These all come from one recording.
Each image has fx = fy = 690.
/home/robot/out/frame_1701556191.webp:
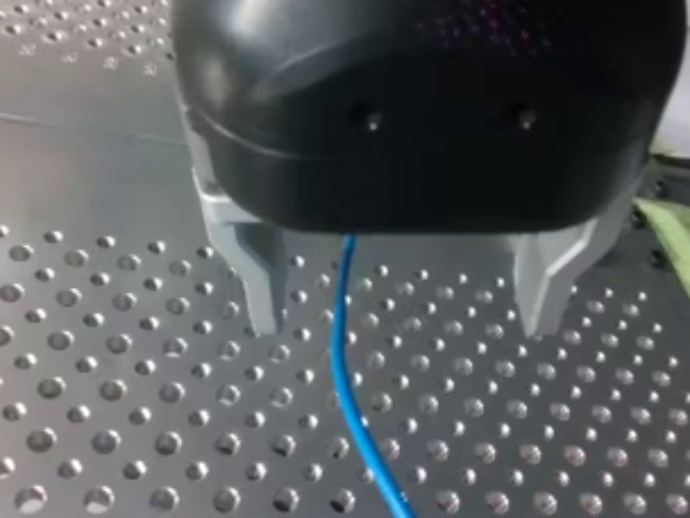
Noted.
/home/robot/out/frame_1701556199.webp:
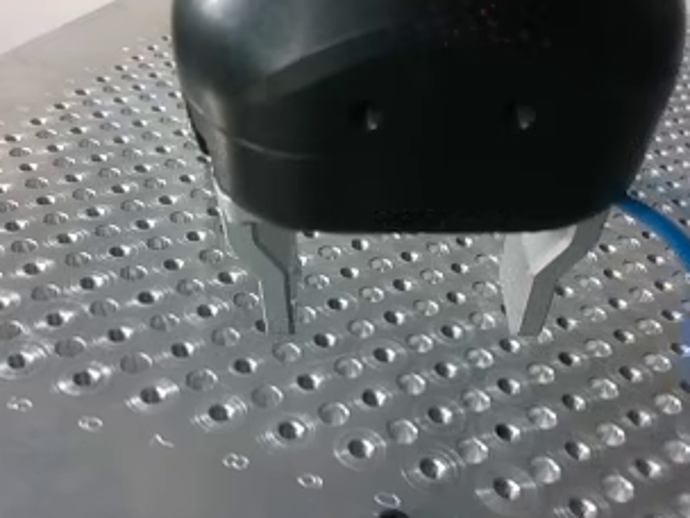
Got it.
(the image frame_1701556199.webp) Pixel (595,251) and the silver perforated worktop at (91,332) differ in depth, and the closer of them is the silver perforated worktop at (91,332).
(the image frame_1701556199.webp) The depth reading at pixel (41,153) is 11.7 in.
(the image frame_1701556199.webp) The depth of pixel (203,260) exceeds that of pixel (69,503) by 3.5 in.
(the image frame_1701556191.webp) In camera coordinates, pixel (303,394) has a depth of 10.3 in.
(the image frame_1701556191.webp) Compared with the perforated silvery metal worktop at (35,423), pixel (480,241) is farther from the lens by 4.7 in.
